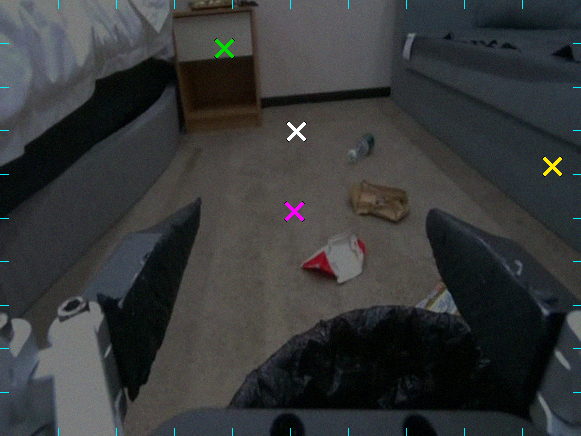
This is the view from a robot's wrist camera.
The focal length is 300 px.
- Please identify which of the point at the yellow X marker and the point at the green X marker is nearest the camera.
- That would be the point at the yellow X marker.
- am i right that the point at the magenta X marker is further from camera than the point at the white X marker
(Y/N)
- N
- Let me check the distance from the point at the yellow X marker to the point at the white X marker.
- approx 1.009 m
